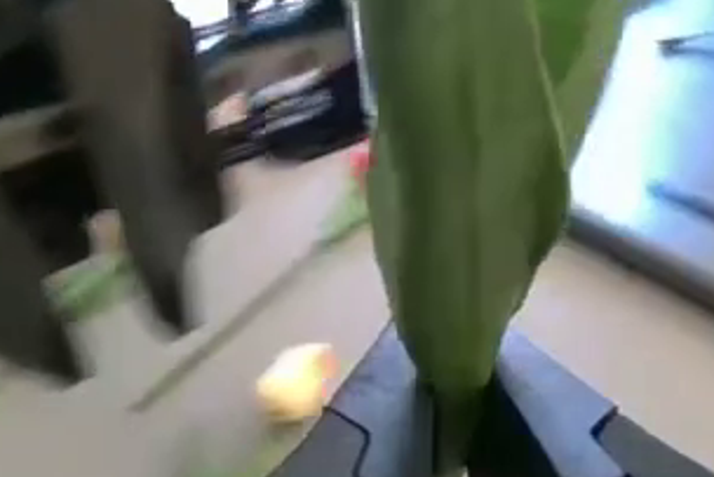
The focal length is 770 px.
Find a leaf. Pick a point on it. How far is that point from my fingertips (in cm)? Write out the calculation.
Where the fingertips would meet: pixel (468, 349), depth ≈ 10.9 cm
Leaf: pixel (468, 163), depth ≈ 7.6 cm
Forward = object depth - fingertip depth = 7.6 - 10.9 = -3.3 cm
Right of the fingertips ≈ -0.3 cm
Down from the fingertips ≈ -2.4 cm
Distance = √(forward² + right² + down²) = √((-3.3)² + (-0.3)² + (-2.4)²) = 4.1 cm
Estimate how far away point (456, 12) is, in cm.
7.0
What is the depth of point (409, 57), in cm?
7.2
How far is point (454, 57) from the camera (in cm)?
7.1
